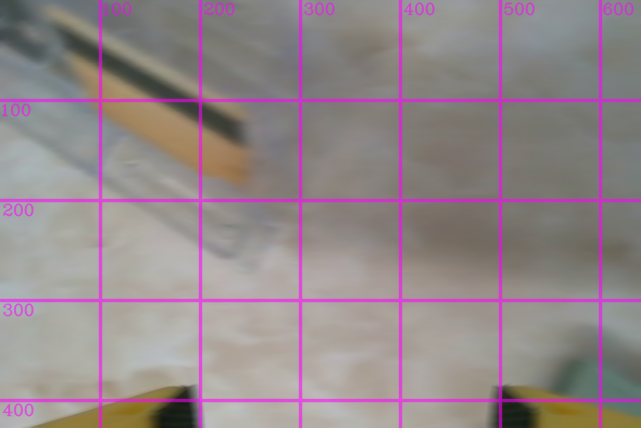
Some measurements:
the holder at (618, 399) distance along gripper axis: 5.6 centimeters.
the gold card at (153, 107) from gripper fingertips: 12.8 centimeters.
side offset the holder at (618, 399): 10.6 centimeters to the right.
